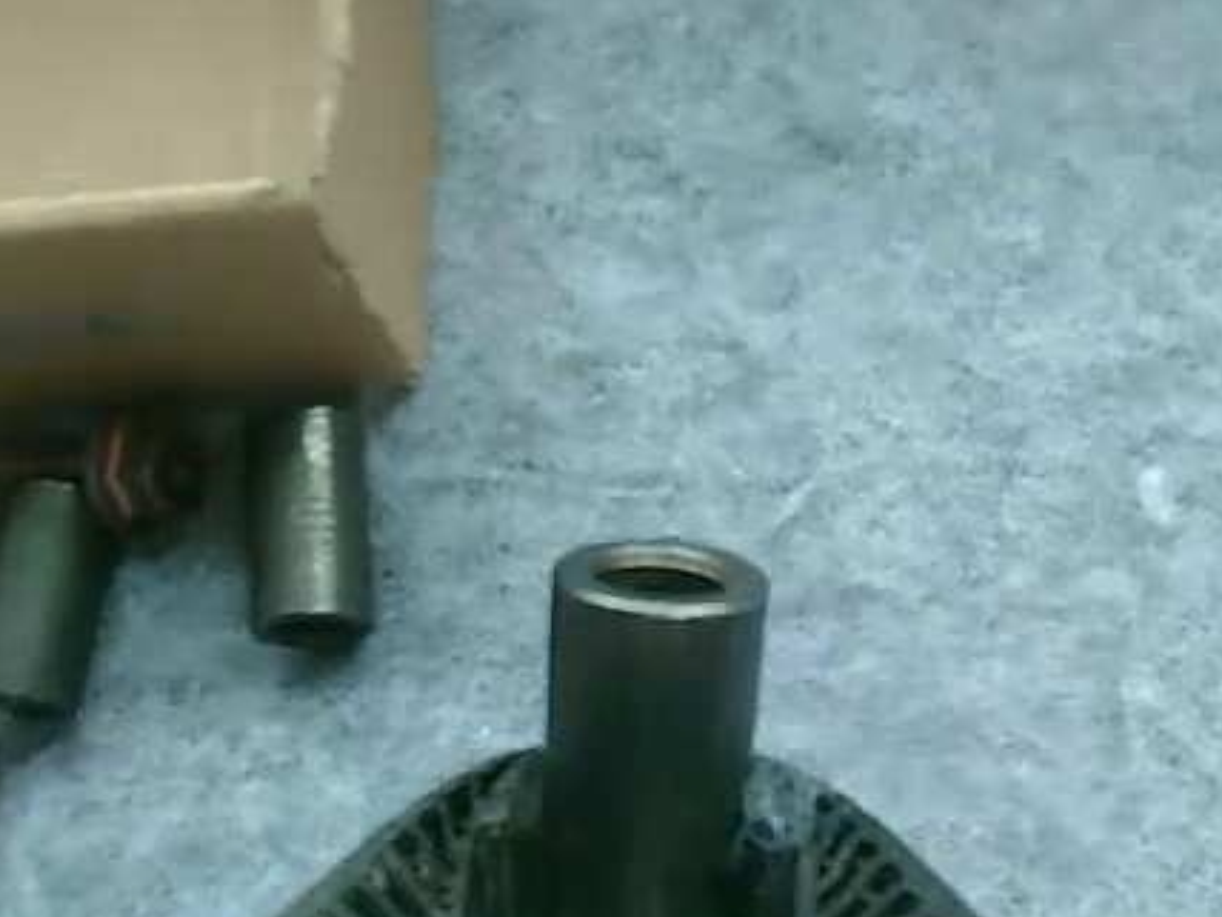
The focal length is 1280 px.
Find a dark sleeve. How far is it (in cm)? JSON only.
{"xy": [655, 747], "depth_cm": 10.4}
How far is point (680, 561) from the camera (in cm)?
11.1
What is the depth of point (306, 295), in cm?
18.3
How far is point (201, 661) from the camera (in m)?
0.204
